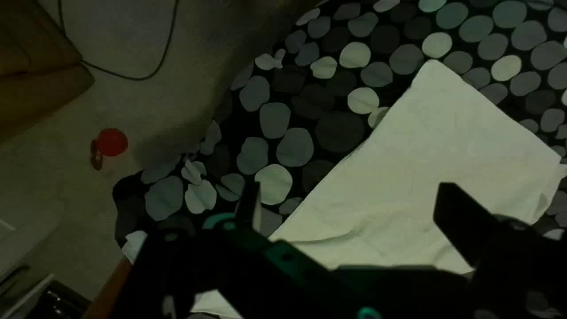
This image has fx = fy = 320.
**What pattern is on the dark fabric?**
Grey and white rounded spots

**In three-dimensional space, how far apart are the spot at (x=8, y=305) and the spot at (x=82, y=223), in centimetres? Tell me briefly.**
~61 centimeters

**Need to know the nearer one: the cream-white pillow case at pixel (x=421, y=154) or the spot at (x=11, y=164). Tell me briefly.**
Should be the cream-white pillow case at pixel (x=421, y=154).

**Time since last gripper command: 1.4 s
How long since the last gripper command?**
1.4 s

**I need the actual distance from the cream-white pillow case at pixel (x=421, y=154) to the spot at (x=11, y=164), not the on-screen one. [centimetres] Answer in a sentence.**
I'd say 166 centimeters.

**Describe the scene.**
A plain off-white cloth lies on a dark spotted fabric, with dark gripper jaws in the foreground. To the left is a dim floor with a small red round object and a thin dark cable. A brown object sits in the upper left corner.

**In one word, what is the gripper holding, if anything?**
Unclear

